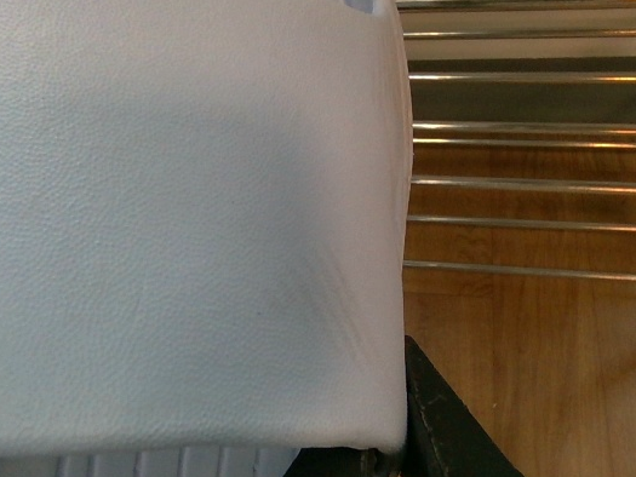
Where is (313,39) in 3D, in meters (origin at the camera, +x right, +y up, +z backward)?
(-0.001, 0.031, -0.075)

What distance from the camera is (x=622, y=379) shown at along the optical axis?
471 millimetres

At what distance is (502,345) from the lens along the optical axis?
506 millimetres

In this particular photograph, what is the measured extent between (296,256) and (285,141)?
16mm

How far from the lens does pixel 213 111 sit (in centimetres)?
6.6

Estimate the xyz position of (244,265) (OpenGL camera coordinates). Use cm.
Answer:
(-1.0, -0.4, -6.4)

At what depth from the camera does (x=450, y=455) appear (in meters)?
0.064

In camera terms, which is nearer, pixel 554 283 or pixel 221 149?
pixel 221 149

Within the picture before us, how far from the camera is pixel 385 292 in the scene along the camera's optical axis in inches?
3.01

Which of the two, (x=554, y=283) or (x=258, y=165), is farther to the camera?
(x=554, y=283)

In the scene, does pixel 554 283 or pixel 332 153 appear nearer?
pixel 332 153

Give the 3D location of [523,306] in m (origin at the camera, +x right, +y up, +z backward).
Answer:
(0.228, -0.076, -0.521)

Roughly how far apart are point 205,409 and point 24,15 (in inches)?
2.18

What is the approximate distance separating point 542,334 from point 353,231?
1.650ft

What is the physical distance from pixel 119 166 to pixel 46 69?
0.050 ft

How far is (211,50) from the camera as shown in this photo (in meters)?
0.068

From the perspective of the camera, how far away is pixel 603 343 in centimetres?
49.0

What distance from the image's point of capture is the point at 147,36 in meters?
0.067

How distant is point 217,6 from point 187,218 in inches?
1.24

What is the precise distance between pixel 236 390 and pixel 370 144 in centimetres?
4.3

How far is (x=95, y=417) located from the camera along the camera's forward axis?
5.8 cm
